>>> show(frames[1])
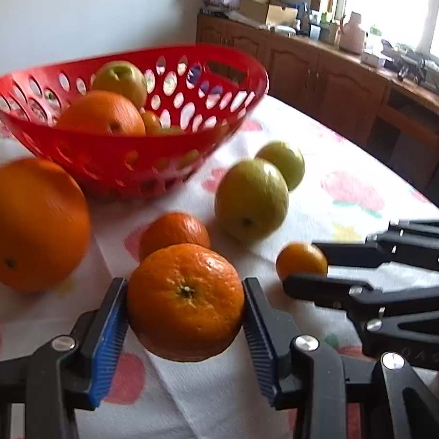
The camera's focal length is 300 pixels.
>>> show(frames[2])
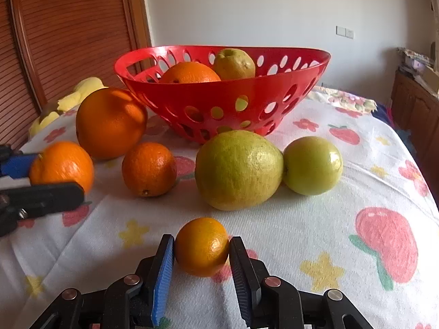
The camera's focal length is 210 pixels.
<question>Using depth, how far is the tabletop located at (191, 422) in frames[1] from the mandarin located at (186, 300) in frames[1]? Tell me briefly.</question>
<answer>About 83mm apart.</answer>
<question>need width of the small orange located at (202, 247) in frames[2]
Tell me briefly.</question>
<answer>My estimate is 30mm.</answer>
